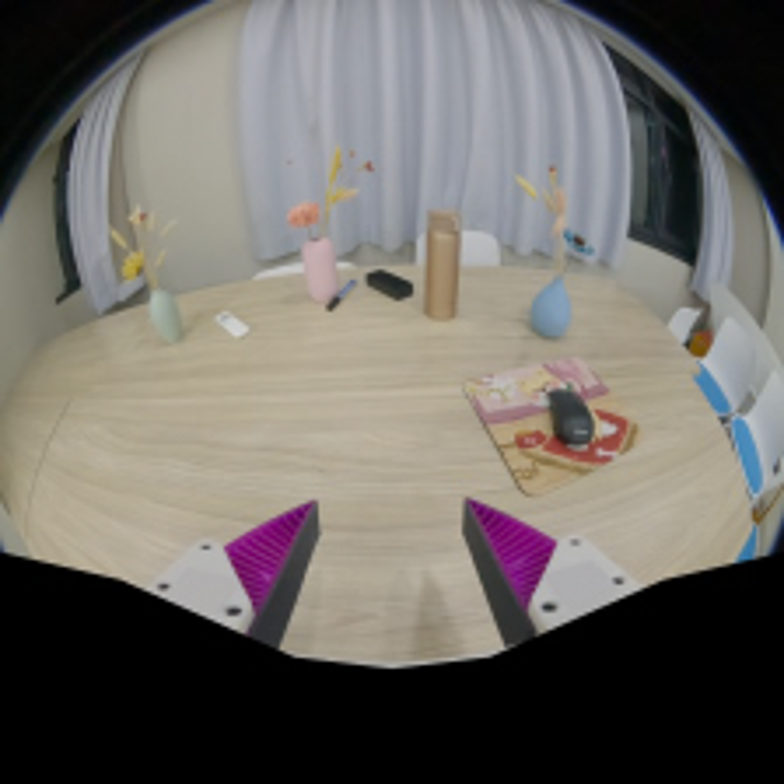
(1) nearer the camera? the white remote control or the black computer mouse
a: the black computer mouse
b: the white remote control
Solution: a: the black computer mouse
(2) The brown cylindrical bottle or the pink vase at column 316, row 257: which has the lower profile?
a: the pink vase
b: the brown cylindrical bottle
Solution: a: the pink vase
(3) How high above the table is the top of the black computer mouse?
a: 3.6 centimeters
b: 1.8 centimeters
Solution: a: 3.6 centimeters
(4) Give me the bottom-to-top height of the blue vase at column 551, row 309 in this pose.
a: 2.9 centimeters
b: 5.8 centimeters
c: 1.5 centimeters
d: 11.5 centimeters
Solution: d: 11.5 centimeters
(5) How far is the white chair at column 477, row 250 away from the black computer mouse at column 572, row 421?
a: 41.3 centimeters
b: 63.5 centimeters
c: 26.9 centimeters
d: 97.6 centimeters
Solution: d: 97.6 centimeters
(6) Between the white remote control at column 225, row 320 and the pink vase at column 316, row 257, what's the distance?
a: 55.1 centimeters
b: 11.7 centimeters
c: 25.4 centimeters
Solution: c: 25.4 centimeters
